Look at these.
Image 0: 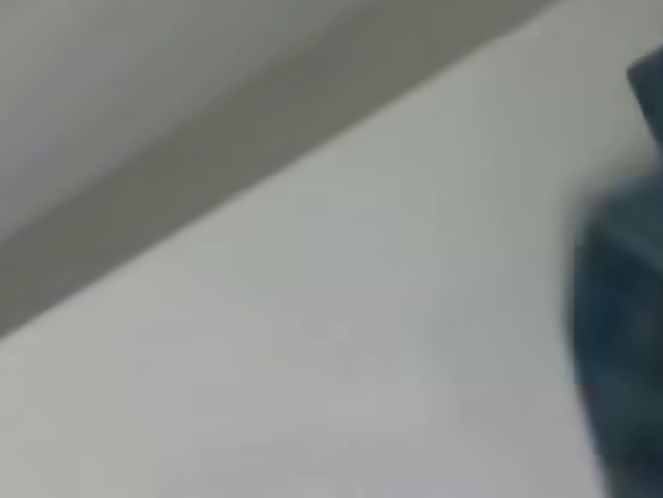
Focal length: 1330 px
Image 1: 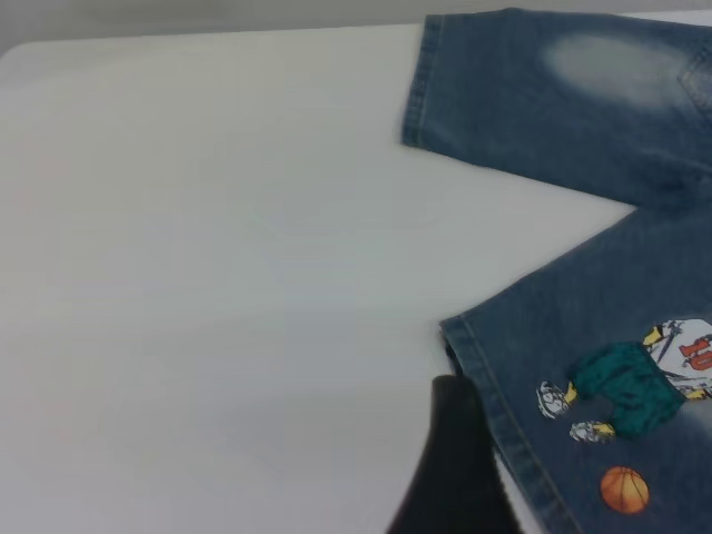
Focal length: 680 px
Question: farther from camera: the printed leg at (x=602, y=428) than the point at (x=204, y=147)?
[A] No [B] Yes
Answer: A

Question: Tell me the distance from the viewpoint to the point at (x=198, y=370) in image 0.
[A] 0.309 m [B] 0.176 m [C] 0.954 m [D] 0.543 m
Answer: A

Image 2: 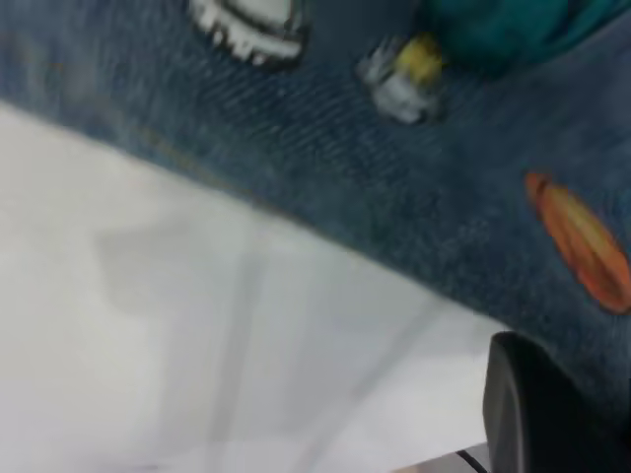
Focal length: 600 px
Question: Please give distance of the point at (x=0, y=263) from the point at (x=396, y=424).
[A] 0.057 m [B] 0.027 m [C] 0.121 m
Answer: C

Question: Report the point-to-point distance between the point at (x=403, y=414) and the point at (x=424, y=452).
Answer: 0.019 m

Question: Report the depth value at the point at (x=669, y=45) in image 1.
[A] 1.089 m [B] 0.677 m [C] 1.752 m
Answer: B

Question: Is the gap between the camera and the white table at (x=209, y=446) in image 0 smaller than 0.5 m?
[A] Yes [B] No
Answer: A

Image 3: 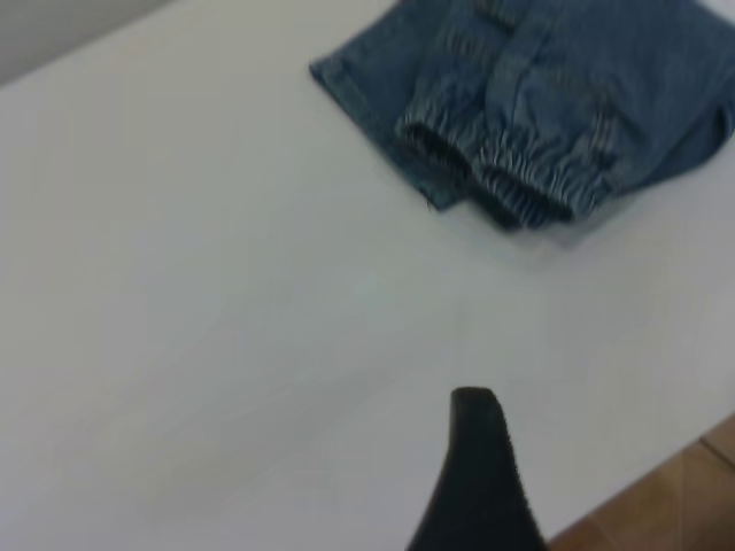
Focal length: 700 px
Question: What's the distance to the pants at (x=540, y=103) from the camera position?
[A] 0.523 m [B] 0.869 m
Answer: A

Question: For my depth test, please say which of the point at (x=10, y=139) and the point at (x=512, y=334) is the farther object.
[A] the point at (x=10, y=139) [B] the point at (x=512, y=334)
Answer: A

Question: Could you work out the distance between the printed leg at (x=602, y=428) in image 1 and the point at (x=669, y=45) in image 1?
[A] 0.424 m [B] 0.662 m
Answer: A

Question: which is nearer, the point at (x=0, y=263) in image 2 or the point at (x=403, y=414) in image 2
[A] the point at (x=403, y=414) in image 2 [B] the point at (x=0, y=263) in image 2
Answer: B

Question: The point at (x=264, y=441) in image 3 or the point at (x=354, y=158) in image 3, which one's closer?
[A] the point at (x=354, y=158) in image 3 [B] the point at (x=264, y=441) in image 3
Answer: B

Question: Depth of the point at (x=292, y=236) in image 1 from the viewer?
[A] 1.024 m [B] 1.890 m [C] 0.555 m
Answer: C

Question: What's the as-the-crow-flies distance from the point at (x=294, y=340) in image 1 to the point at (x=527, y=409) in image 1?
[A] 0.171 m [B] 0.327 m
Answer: A

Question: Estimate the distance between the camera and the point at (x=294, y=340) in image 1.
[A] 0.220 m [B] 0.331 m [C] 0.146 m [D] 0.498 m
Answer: D

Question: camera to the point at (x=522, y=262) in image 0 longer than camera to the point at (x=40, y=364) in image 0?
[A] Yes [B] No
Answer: B

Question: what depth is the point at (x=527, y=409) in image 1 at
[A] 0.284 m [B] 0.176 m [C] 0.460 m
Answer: C

